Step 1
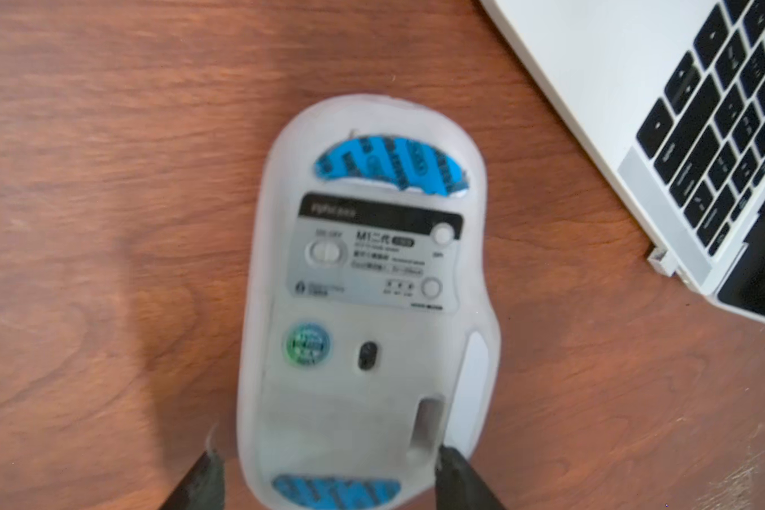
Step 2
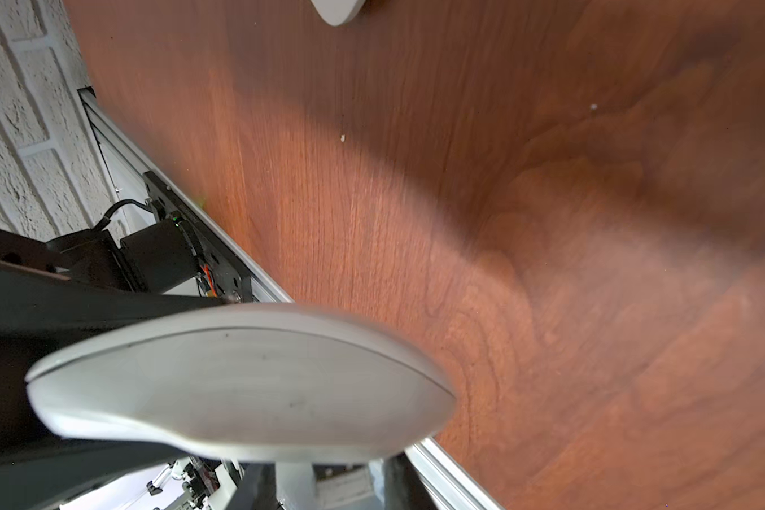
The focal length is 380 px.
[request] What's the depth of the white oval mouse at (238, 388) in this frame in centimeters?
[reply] 8.1
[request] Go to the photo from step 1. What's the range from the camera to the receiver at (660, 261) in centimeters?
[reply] 18.5
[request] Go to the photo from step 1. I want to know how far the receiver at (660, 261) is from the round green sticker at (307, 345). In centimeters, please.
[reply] 19.0
